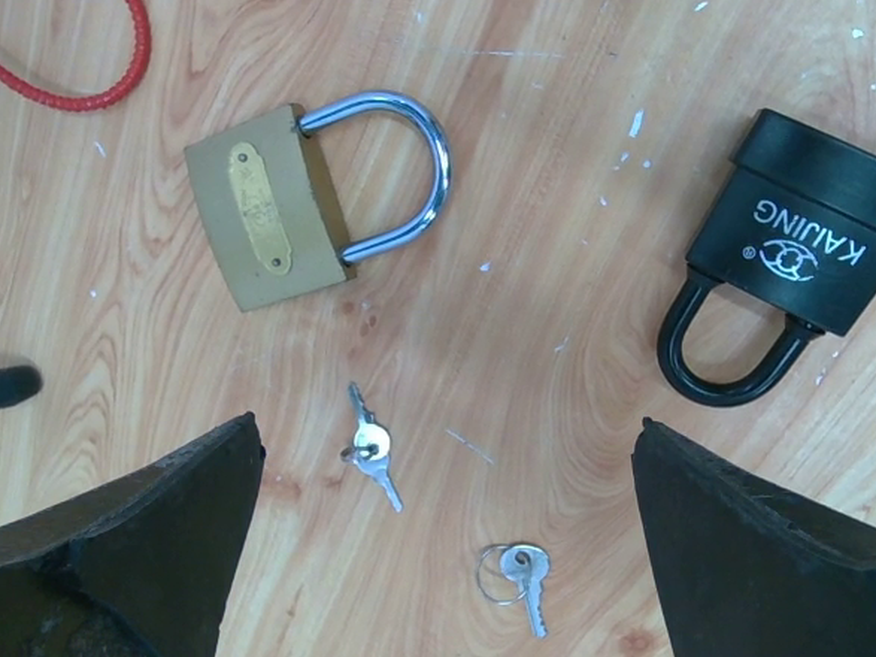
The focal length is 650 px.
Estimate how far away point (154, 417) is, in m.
0.301
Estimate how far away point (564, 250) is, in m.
0.228
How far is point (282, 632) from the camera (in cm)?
31.2
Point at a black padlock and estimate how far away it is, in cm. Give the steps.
Location: (821, 214)
Opposite edges: (738, 404), (857, 148)
Size in pixels = √((857 − 738)² + (404 − 148)²) = 282 px
True size ≈ 8.3 cm
Depth = focal length × true size ÷ size in pixels = 650 × 8.3 ÷ 282 = 19.1 cm
